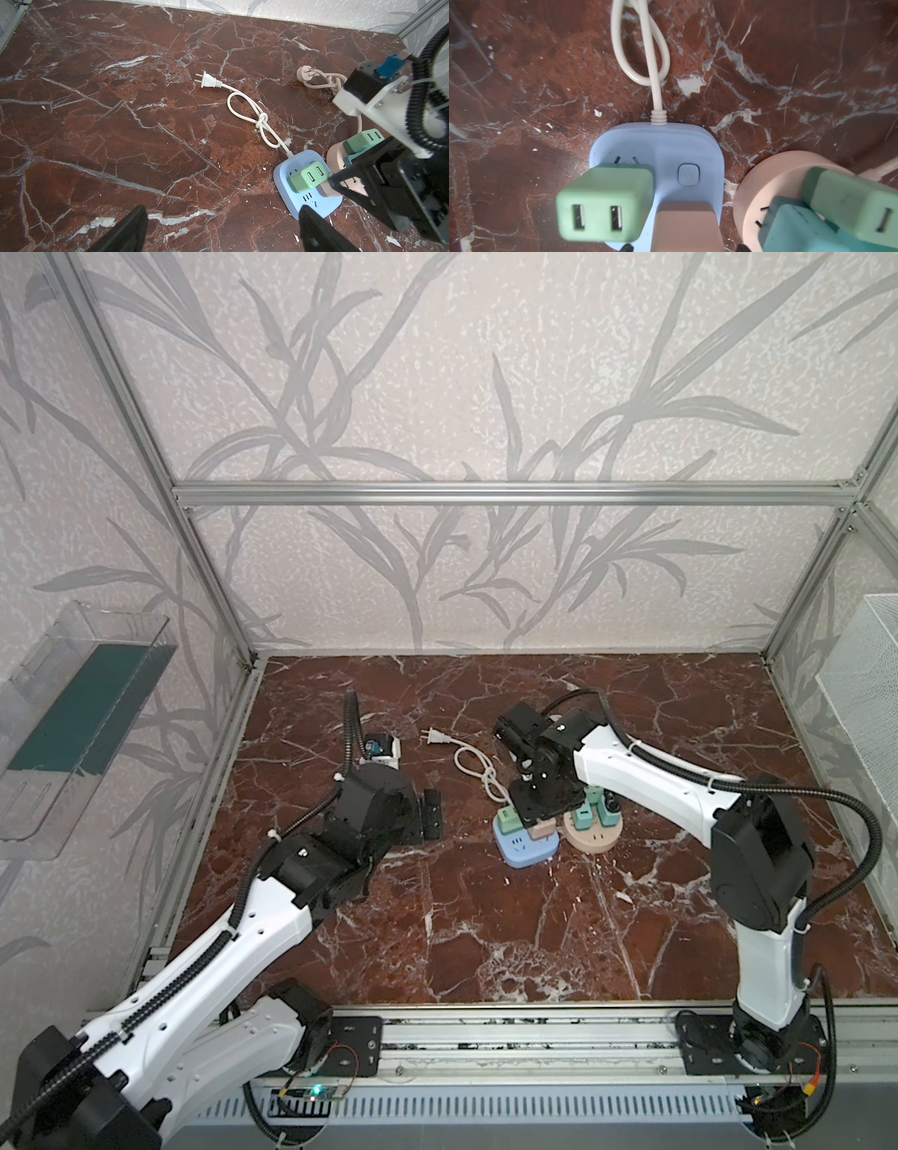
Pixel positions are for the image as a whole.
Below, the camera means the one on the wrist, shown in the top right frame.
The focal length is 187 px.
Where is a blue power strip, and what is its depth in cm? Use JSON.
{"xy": [670, 142], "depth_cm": 12.8}
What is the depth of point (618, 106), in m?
0.151
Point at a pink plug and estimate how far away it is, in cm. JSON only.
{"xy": [686, 231], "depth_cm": 10.7}
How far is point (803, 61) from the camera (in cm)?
14.3
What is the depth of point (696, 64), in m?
0.143
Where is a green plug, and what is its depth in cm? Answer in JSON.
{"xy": [605, 203], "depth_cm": 8.9}
